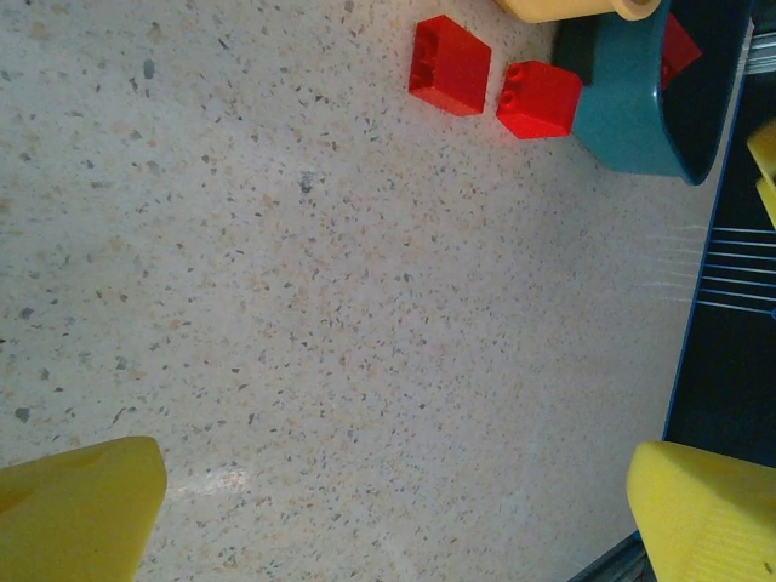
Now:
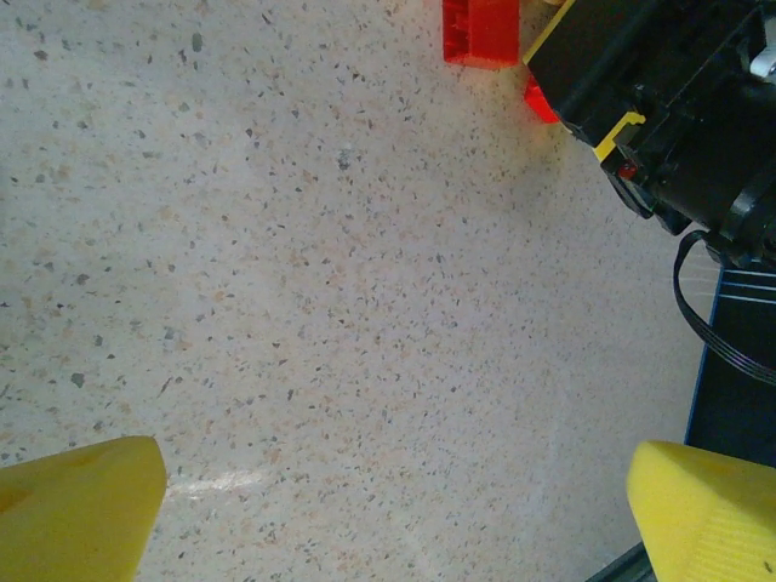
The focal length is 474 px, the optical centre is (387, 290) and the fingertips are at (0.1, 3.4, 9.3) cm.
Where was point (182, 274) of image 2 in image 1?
[134, 304]
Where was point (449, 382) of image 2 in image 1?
[417, 399]
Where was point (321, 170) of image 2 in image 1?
[283, 194]
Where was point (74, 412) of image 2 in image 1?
[19, 447]
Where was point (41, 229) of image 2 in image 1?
out of view
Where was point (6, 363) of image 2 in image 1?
out of view
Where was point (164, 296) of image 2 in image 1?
[115, 326]
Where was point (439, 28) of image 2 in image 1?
[407, 47]
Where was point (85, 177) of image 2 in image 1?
[29, 210]
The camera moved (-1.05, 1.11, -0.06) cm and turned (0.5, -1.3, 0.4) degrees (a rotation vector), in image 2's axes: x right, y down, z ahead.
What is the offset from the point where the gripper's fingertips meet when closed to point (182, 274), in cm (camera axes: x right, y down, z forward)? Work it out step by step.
Match in image 1: (134, 304)
Lens distortion: small
Corrected for the turn = (134, 304) rotated by (-0.5, 1.3, -0.4) degrees = (148, 310)
Disparity in y = 310 - 274 = 36 px
Pixels from centre = 310 - 290 = 20 px
Depth = (focal length · move down - pixels from centre · move ahead) / disparity = (474 · 1.11 - 20 · (-0.06)) / 36 = (526.14 - (-1.2)) / 36 = 527.34 / 36 = 14.6 cm
Right of the camera = (x - centre x) · depth / focal length = (182 - 387) · 14.6 / 474 = -6.3 cm
Down from the camera = (y - centre y) · depth / focal length = (274 - 290) · 14.6 / 474 = -0.5 cm
From the fingertips = (right, down, depth) - fingertips = (-6.3, -0.5, 14.6) - (0.1, 3.4, 9.3) = (-6.4, -3.9, 5.3) cm
Is that point where the fingertips would close? no
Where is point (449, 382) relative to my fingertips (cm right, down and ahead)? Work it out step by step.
Match in image 1: (417, 399)
Lens distortion: small
Corrected for the turn = (417, 399) rotated by (-0.5, 1.3, -0.4) degrees = (429, 403)
Disparity in y = 403 - 382 = 21 px
Pixels from centre = 403 - 290 = 113 px
Depth = (focal length · move down - pixels from centre · move ahead) / disparity = (474 · 1.11 - 113 · (-0.06)) / 21 = (526.14 - (-6.78)) / 21 = 532.92 / 21 = 25.4 cm
Right of the camera = (x - centre x) · depth / focal length = (449 - 387) · 25.4 / 474 = 3.3 cm
Down from the camera = (y - centre y) · depth / focal length = (382 - 290) · 25.4 / 474 = 4.9 cm
From the fingertips = (right, down, depth) - fingertips = (3.3, 4.9, 25.4) - (0.1, 3.4, 9.3) = (3.2, 1.5, 16.1) cm
Is that point where the fingertips would close? no
